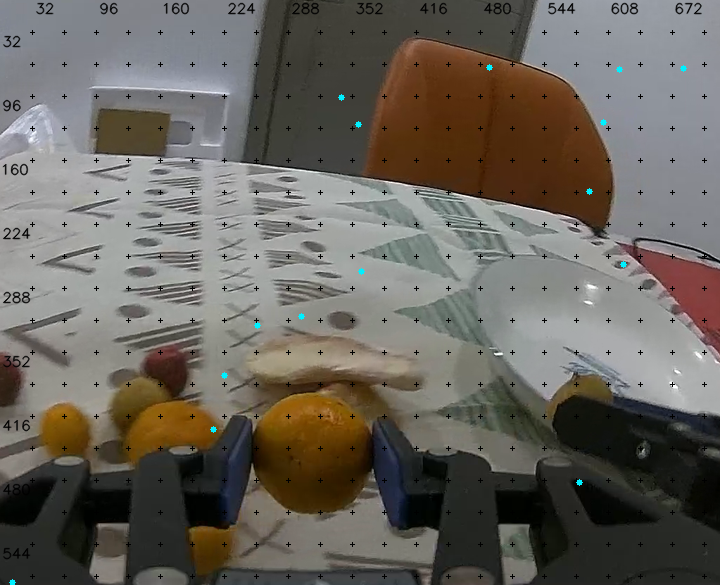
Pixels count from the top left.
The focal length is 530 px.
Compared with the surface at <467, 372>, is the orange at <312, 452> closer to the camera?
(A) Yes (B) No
A
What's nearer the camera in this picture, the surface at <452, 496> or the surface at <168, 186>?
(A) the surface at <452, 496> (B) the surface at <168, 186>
A
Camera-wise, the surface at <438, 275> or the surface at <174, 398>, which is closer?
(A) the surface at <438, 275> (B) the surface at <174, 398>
B
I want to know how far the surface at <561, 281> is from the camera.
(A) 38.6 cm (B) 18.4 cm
A
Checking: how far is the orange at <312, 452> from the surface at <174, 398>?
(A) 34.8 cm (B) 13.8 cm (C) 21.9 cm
B
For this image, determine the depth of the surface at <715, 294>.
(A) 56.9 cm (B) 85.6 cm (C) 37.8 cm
A
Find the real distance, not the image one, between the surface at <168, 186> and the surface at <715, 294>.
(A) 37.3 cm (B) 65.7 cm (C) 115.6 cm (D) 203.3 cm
B
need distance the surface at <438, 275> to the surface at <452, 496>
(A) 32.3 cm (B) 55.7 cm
A
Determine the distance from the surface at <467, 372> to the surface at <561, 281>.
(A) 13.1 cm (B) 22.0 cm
A
